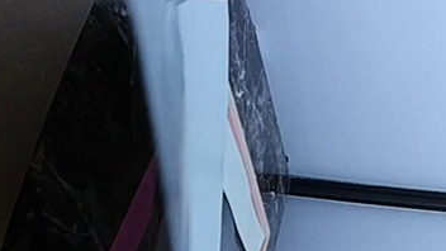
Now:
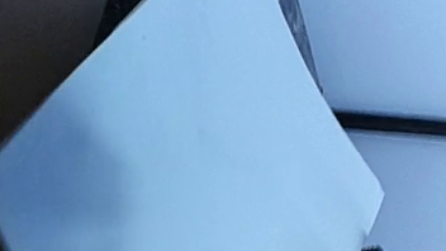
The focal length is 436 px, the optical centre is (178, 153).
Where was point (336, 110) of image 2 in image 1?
[303, 178]
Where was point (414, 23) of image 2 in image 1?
[382, 96]
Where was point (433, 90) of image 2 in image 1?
[401, 161]
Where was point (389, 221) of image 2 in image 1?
out of view
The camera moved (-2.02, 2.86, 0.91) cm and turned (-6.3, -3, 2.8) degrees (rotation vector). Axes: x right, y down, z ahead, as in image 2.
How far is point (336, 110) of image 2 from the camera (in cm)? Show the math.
Same point in image 1: (303, 178)
Lens distortion: too large to triangulate
Estimated depth ≈ 85.0 cm
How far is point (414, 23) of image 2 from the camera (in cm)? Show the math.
Same point in image 1: (382, 96)
Lens distortion: too large to triangulate
Estimated depth ≈ 57.1 cm
